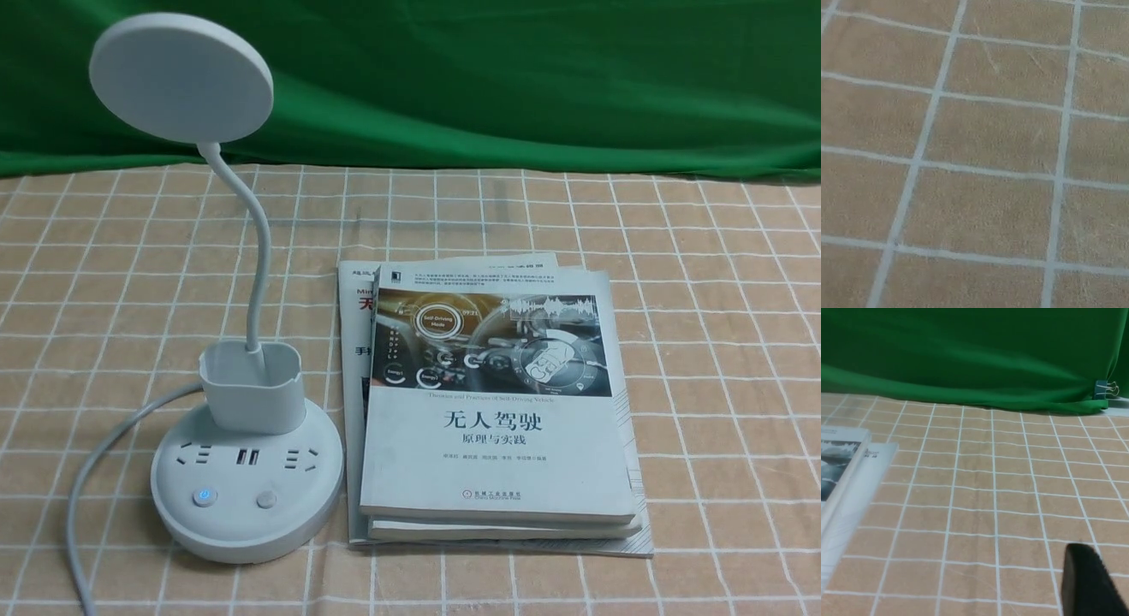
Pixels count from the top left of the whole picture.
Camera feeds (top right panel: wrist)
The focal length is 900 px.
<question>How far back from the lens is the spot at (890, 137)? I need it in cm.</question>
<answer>33.9</answer>
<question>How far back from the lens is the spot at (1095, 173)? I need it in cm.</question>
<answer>32.5</answer>
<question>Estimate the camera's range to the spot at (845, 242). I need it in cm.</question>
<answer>29.8</answer>
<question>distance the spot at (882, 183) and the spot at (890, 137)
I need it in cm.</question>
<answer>2.6</answer>
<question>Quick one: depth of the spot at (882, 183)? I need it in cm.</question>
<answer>31.9</answer>
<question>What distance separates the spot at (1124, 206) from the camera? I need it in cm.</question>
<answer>31.2</answer>
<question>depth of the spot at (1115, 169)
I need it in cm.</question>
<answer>32.7</answer>
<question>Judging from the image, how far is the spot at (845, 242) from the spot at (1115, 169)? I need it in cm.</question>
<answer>9.7</answer>
